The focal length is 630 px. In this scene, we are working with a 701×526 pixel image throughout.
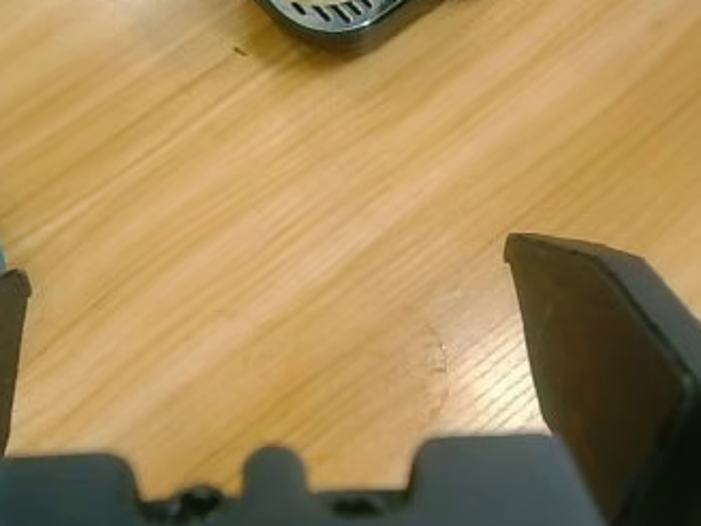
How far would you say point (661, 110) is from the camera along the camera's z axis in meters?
0.31

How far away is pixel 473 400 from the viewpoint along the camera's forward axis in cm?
25.7

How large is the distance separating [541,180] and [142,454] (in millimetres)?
205

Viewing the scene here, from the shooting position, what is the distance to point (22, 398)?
0.773ft

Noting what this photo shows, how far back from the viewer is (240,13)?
308 millimetres

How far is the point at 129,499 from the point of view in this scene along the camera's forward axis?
0.05 meters

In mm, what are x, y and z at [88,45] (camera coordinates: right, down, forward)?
(-122, -102, 293)

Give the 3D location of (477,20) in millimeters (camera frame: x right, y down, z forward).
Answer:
(58, -113, 320)

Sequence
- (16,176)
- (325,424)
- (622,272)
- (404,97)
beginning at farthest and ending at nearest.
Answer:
1. (404,97)
2. (16,176)
3. (325,424)
4. (622,272)

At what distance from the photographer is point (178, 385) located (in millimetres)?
245

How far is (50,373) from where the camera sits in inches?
9.46

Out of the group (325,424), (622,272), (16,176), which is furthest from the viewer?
(16,176)

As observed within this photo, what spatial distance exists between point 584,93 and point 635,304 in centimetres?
24.4

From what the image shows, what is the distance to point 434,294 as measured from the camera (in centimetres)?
27.1

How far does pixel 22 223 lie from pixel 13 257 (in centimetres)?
1.6

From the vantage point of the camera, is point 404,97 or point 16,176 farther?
point 404,97

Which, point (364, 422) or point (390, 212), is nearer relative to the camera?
point (364, 422)

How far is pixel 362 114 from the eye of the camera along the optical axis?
29.6 cm

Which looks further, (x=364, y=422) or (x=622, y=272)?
(x=364, y=422)

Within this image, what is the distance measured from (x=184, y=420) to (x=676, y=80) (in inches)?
10.58

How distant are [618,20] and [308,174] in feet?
0.55

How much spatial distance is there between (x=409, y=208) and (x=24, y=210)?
16.7 centimetres

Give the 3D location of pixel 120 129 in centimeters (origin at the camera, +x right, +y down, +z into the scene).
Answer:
(-10.3, -6.0, 28.0)
